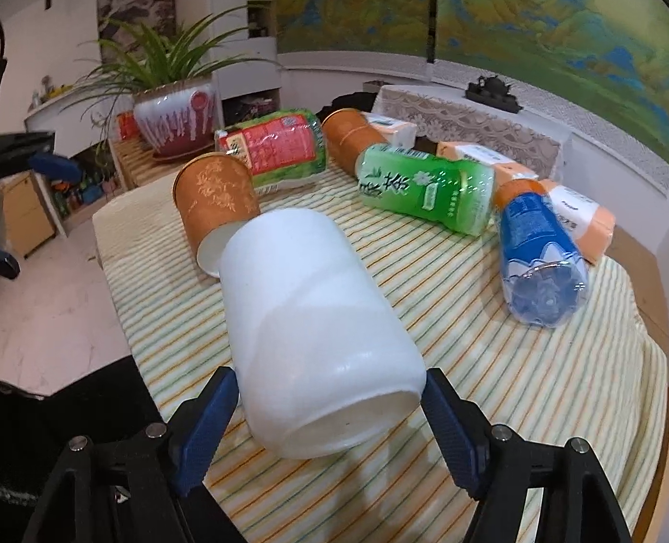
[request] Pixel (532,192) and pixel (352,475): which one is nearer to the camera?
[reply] Pixel (352,475).
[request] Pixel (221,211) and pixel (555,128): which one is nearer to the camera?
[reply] Pixel (221,211).
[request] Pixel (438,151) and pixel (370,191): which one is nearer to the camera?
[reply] Pixel (370,191).
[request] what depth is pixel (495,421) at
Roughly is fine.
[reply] Around 13 cm.
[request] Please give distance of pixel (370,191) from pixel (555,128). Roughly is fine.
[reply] Around 122 cm.
